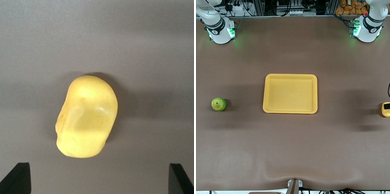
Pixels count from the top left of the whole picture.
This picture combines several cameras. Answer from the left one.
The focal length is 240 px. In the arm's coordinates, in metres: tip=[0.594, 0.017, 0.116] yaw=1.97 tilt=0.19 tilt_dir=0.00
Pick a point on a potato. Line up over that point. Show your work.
Potato: at (86, 117)
Where the gripper would land: (109, 135)
Offset right in the image ≈ -0.019 m
Offset up in the image ≈ 0.021 m
Image right, in the arm's axes = (cos(yaw), sin(yaw)) = (cos(1.97), sin(1.97)) = (-0.389, 0.921)
Image up, in the arm's axes = (-sin(yaw), cos(yaw)) = (-0.921, -0.389)
Move = offset right * image right + offset up * image up = -0.019 * (-0.389, 0.921) + 0.021 * (-0.921, -0.389) = (-0.012, -0.026) m
New position = tip + move = (0.594, 0.017) + (-0.012, -0.026) = (0.582, -0.009) m
Length of the move = sqrt((-0.012)^2 + (-0.026)^2) = 0.029 m
Lined up before moving (within 0.02 m)? 0.029 >= 0.02, so no
